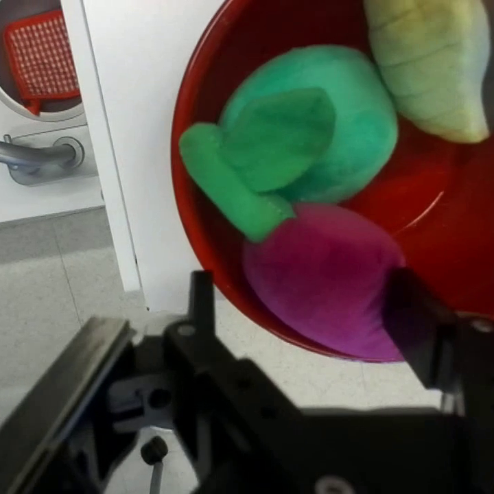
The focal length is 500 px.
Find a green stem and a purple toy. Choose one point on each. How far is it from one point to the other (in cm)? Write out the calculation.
Green stem: at (234, 182), depth ≈ 16.6 cm
Purple toy: at (326, 272), depth ≈ 16.3 cm
Gap in the image plane ≈ 4.2 cm
Depth gap = 16.6 - 16.3 = 0.3 cm
Distance = √(gap in the image plane² + depth gap²) = √(4.2² + 0.3²) = 4.2 cm
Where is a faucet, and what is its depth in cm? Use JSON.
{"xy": [9, 151], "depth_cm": 46.0}
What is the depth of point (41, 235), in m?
1.093
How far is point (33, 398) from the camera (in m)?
0.097
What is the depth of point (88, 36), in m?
0.225
